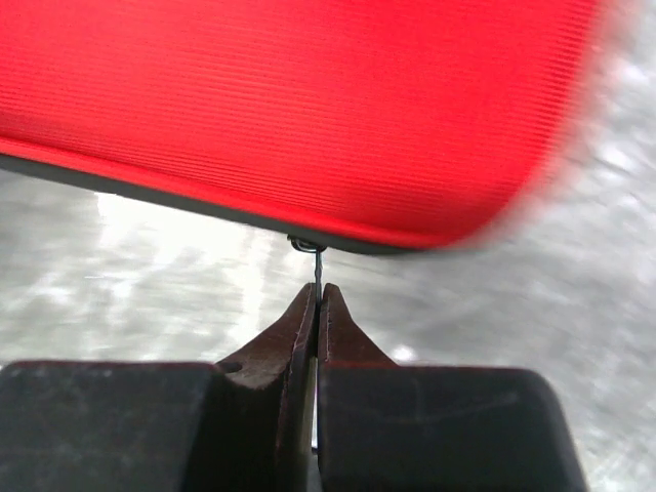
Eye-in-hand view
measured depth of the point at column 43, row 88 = 19 cm
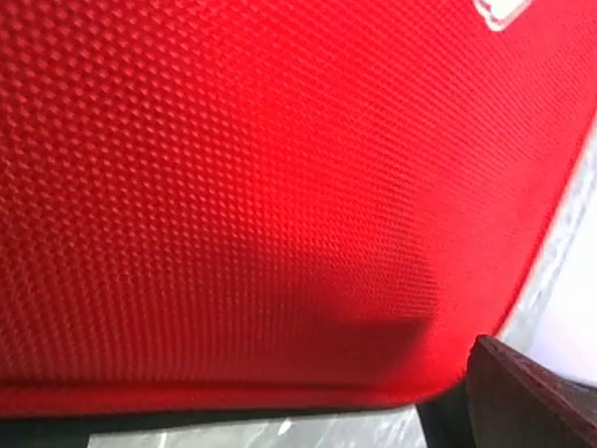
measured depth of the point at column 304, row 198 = 11 cm
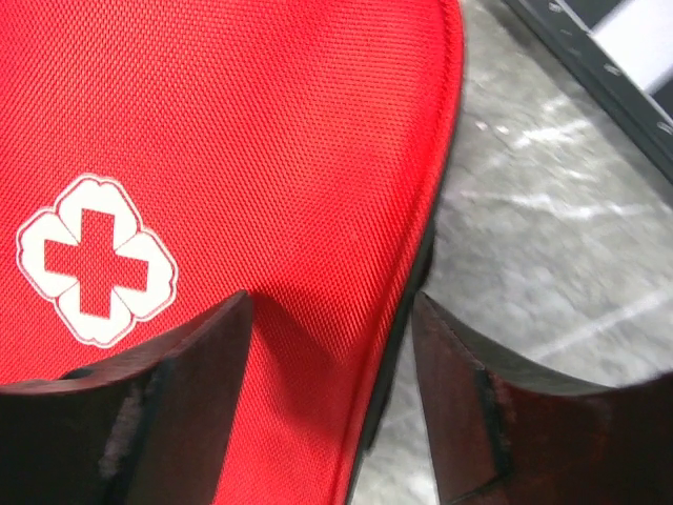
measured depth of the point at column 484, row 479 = 7 cm
